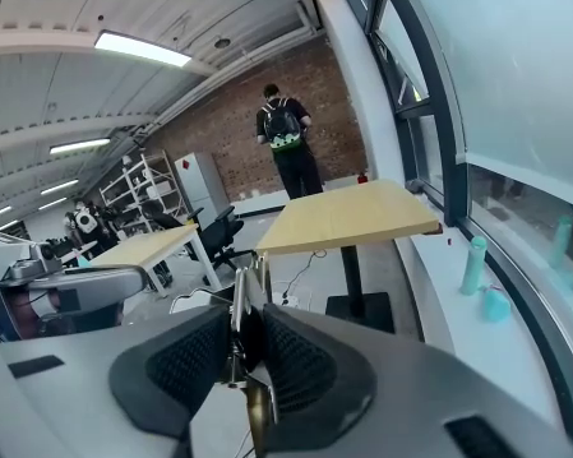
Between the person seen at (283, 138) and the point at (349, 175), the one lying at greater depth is the point at (349, 175).
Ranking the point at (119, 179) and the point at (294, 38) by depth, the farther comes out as the point at (119, 179).
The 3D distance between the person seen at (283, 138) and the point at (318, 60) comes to 190 cm.
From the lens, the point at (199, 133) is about 331 cm away.
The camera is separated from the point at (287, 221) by 91 cm.
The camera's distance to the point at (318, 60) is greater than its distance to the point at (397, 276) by 99 cm.
